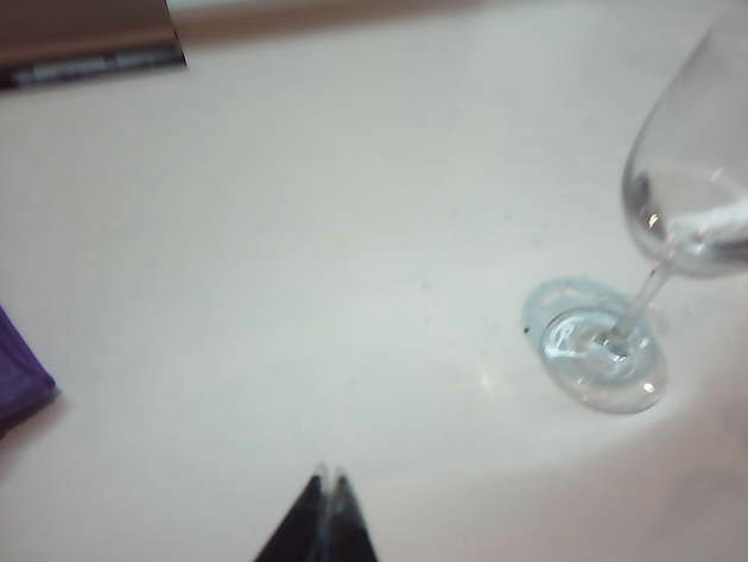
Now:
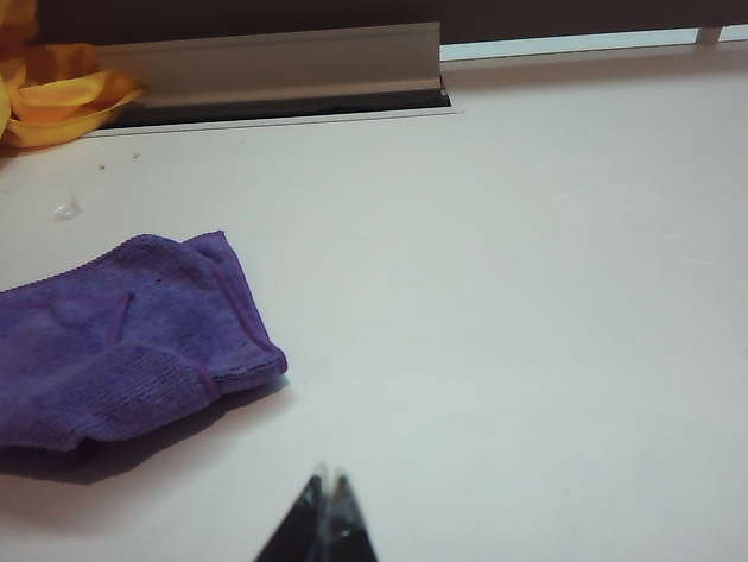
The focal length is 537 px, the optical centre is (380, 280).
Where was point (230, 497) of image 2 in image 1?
[27, 502]
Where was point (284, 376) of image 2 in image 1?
[54, 388]
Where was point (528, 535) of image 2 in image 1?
[268, 463]
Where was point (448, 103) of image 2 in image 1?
[182, 58]
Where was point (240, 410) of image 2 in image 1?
[18, 427]
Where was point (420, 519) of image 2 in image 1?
[189, 475]
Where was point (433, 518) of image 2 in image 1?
[199, 471]
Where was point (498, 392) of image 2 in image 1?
[244, 359]
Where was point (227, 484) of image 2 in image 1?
[21, 493]
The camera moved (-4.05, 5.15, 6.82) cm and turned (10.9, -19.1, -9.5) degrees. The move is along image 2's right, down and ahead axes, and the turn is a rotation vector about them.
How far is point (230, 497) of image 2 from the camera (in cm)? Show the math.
In image 1: (27, 502)
Lens distortion: small
Without the rotation = (27, 502) rotated by (-10.9, 19.1, 9.5) degrees = (190, 541)
Disparity in y = 541 - 497 = 44 px
Pixels from centre = 541 - 280 = 261 px
Depth = (focal length * move down - pixels from centre * move ahead) / disparity = (537 * 5.15 - 261 * 6.82) / 44 = (2765.55 - 1780.02) / 44 = 985.53 / 44 = 22.4 cm
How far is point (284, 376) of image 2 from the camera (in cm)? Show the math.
In image 1: (54, 388)
Lens distortion: small
Without the rotation = (54, 388) rotated by (-10.9, 19.1, 9.5) degrees = (236, 440)
Disparity in y = 440 - 376 = 64 px
Pixels from centre = 440 - 280 = 160 px
Depth = (focal length * move down - pixels from centre * move ahead) / disparity = (537 * 5.15 - 160 * 6.82) / 64 = (2765.55 - 1091.2) / 64 = 1674.35 / 64 = 26.2 cm
